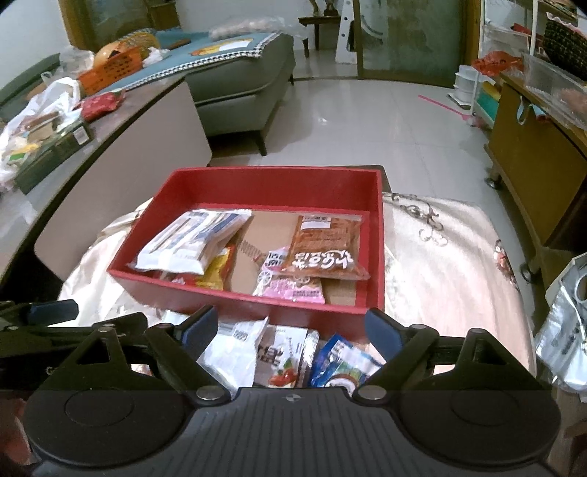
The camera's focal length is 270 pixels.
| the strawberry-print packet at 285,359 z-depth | 23 centimeters. |
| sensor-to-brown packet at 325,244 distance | 28 centimeters. |
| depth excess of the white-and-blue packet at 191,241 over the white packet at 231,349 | 7 centimeters. |
